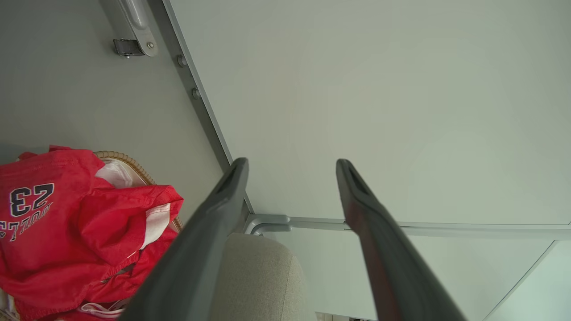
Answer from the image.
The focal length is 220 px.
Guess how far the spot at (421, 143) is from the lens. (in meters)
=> approximately 0.604 m
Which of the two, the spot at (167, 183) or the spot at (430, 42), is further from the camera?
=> the spot at (167, 183)
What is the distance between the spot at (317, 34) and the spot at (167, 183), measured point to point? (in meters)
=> approximately 0.547 m
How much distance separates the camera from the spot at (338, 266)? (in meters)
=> approximately 1.087 m
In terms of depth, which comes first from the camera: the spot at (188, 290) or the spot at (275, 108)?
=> the spot at (188, 290)
